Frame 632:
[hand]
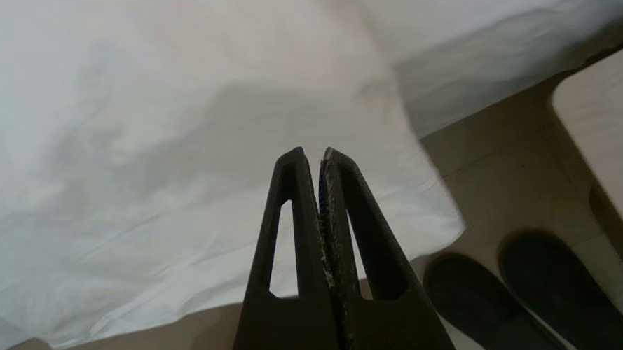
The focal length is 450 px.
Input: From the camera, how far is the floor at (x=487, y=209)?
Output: I'd estimate 34.1 inches.
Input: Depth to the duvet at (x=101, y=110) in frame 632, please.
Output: Roughly 11.1 inches from the viewpoint.
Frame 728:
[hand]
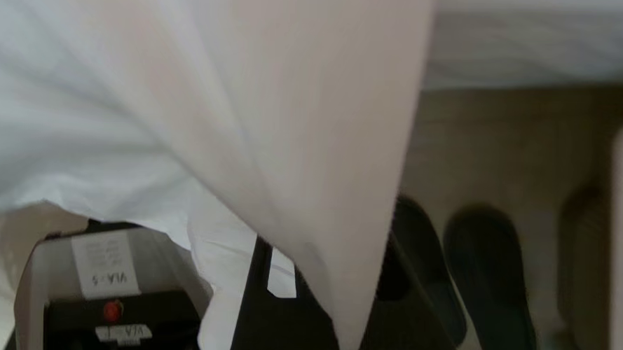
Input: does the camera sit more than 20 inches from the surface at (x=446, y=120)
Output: yes
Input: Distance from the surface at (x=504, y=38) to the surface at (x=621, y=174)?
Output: My estimate is 4.3 inches.
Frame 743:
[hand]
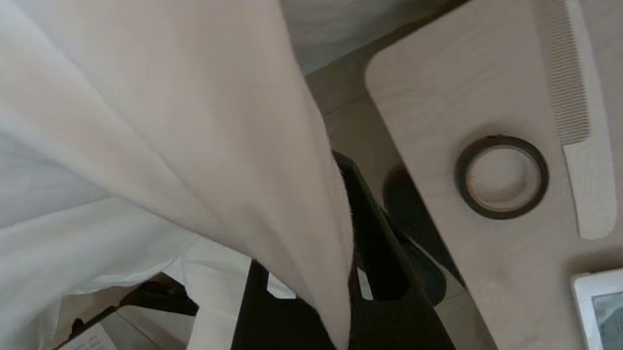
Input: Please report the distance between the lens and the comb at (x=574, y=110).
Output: Depth: 12.8 inches.
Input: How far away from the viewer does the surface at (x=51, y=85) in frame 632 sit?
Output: It's 11.3 inches away.
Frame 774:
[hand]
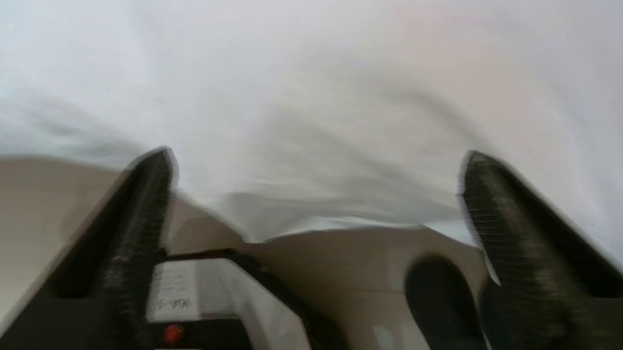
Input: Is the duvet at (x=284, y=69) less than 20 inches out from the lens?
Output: yes
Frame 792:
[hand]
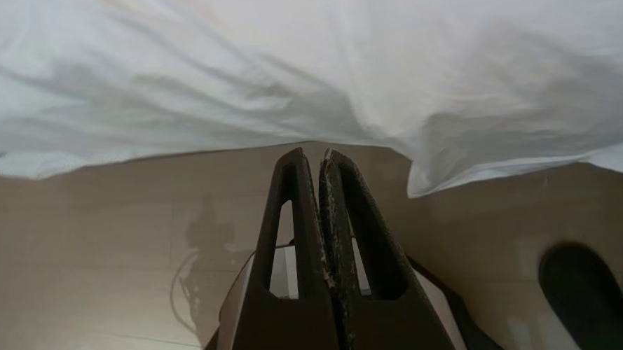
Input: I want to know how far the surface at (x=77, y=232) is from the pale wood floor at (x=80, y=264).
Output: About 4.1 inches, straight-line.
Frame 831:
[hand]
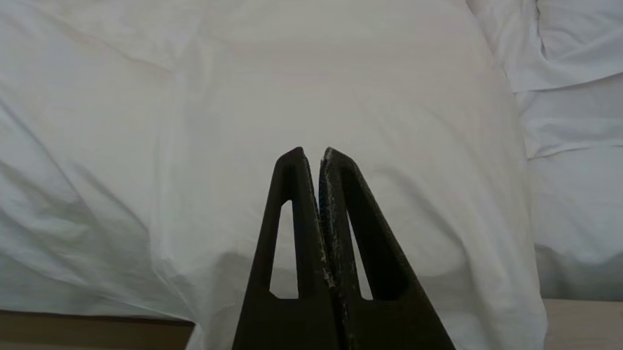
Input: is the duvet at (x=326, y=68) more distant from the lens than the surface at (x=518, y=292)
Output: yes
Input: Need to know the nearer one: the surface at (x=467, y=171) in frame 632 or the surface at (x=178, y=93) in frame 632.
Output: The surface at (x=178, y=93) in frame 632 is in front.
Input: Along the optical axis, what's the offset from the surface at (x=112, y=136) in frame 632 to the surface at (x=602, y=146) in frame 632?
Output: 2.5 inches, approximately.
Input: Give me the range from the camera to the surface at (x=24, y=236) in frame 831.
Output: Approximately 19.4 inches.
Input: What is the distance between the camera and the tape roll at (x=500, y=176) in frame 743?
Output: 13.1 inches.
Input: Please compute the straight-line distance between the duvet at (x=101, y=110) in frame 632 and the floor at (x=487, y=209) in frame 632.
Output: My estimate is 29.5 inches.
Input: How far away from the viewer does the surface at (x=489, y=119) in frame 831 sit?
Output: Around 19.3 inches.
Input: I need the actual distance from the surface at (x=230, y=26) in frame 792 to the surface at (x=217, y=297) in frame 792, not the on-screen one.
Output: About 34.1 inches apart.
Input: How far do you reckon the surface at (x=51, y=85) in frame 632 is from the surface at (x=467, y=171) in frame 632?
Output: Best guess: 29.6 inches.
